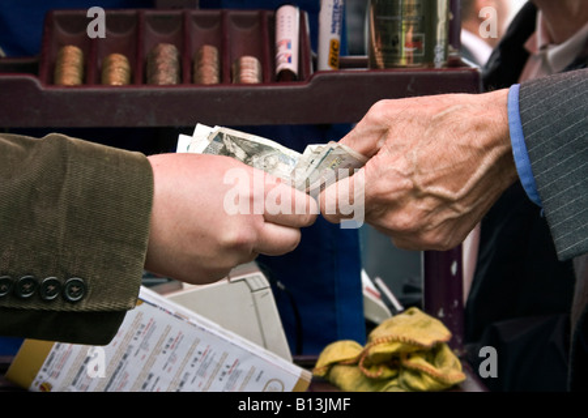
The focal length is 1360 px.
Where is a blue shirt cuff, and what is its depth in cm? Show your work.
Pixel: (520, 146)
Edge pixels: (511, 86), (536, 204)
Span in the image = √((536 − 511)² + (204 − 86)²) = 121 px
True span ≈ 8.0 cm
Distance = focal length × true span / span in the image = 1360 × 8.0 / 121 = 89.9 cm
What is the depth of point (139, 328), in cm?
106.5
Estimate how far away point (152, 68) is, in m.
1.107
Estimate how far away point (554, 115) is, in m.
0.891
